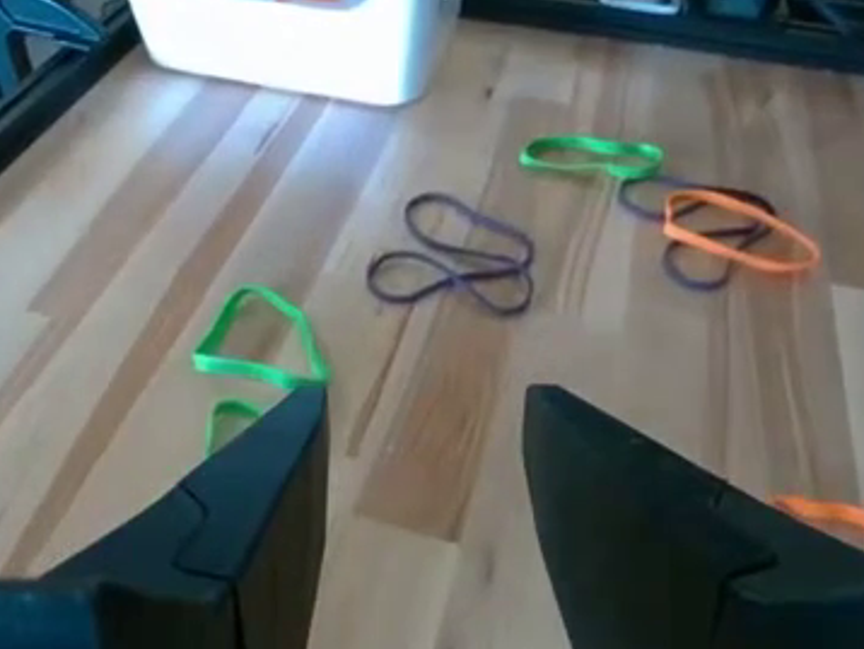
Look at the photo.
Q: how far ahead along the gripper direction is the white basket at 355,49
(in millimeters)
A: 347 millimeters
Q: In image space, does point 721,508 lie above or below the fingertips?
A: below
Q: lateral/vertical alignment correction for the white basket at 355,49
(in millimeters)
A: 16 millimeters to the left, then 33 millimeters up
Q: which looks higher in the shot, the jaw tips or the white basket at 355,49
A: the white basket at 355,49
